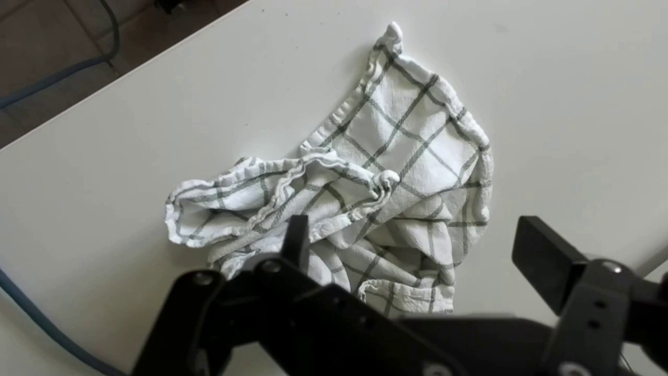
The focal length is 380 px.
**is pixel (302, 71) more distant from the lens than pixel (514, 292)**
no

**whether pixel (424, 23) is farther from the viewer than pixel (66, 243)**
no

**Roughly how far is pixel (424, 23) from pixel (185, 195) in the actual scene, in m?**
0.217 m

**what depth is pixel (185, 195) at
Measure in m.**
0.267 m

